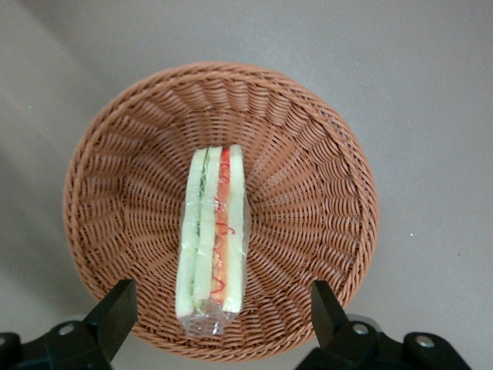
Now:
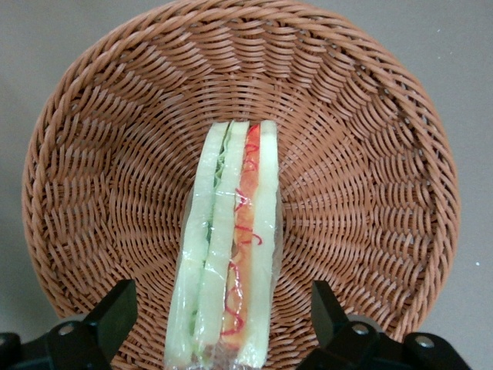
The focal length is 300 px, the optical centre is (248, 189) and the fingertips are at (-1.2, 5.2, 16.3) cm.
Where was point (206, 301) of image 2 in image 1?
[199, 273]
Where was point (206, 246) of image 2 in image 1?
[196, 238]
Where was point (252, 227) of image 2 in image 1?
[227, 223]
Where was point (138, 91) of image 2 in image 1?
[139, 132]
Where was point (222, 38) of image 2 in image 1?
[195, 91]
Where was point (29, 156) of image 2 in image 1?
[66, 187]
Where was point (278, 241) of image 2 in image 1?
[246, 230]
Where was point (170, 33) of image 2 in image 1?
[159, 93]
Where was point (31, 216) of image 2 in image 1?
[71, 231]
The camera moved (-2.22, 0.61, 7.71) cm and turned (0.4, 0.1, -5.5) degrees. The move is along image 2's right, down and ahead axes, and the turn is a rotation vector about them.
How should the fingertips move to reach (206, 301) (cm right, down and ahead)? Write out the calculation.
Same point in image 1: (199, 273)
Lens distortion: small
Corrected for the turn = (199, 273) rotated by (-0.4, -0.1, 5.5) degrees = (190, 270)
Shift in y = 270 − 301 = -31 px
Pixels from centre = 270 − 189 = 81 px
Depth = (focal length × move down − pixels from centre × move ahead) / shift = (300 × 0.61 − 81 × 7.71) / (-31) = (183 − 624.51) / (-31) = -441.51 / (-31) = 14.2 cm
Right of the camera = (x − centre x) × depth / focal length = (206 − 248) × 14.2 / 300 = -2.0 cm
Down from the camera = (y − centre y) × depth / focal length = (301 − 189) × 14.2 / 300 = 5.3 cm
From the fingertips = (right, down, depth) − fingertips = (-2.0, 5.3, 14.2) − (-1.2, 5.2, 16.3) = (-0.8, 0.1, -2.1) cm
Between the fingers? yes
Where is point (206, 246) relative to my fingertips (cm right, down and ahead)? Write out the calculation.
Same point in image 1: (196, 238)
Lens distortion: small
Corrected for the turn = (196, 238) rotated by (-0.4, -0.1, 5.5) degrees = (191, 235)
Shift in x = 191 − 206 = -15 px
Pixels from centre = 191 − 248 = -57 px
Depth = (focal length × move right − pixels from centre × move ahead) / shift = (300 × (-2.22) − (-57) × 7.71) / (-15) = (-666 − (-439.47)) / (-15) = -226.53 / (-15) = 15.1 cm
Right of the camera = (x − centre x) × depth / focal length = (206 − 248) × 15.1 / 300 = -2.1 cm
Down from the camera = (y − centre y) × depth / focal length = (246 − 189) × 15.1 / 300 = 2.9 cm
From the fingertips = (right, down, depth) − fingertips = (-2.1, 2.9, 15.1) − (-1.2, 5.2, 16.3) = (-0.9, -2.3, -1.2) cm
Between the fingers? no
